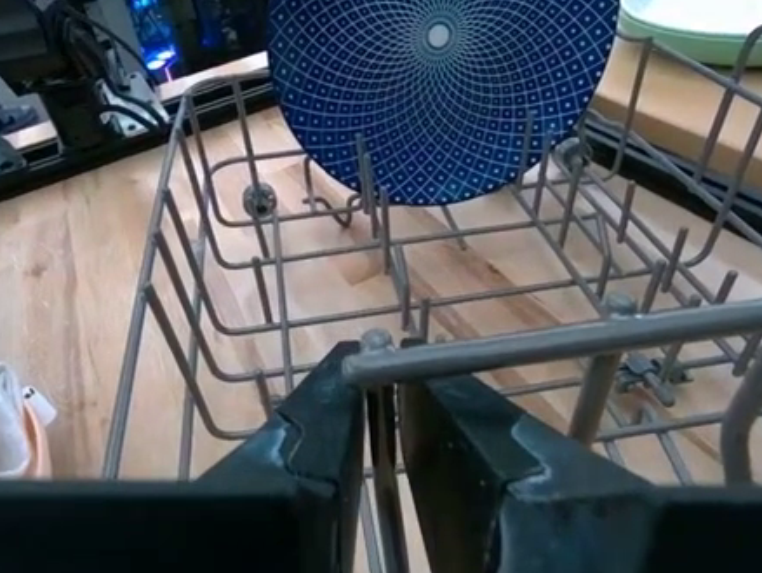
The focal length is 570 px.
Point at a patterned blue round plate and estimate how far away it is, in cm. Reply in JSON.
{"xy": [432, 53], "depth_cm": 34.1}
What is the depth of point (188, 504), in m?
0.035
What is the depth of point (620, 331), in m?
0.083
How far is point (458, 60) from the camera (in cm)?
34.3
